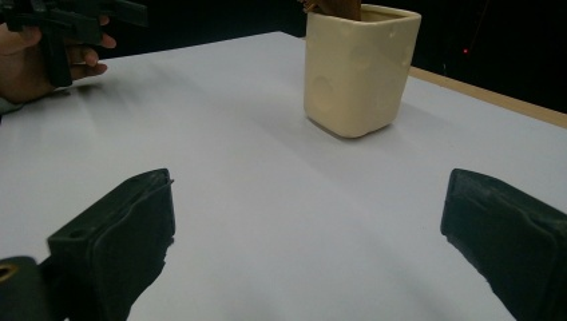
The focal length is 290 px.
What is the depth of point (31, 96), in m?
0.358
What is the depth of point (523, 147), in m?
0.282
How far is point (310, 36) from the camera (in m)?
0.268
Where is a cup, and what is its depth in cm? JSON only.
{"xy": [357, 66], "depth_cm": 24.3}
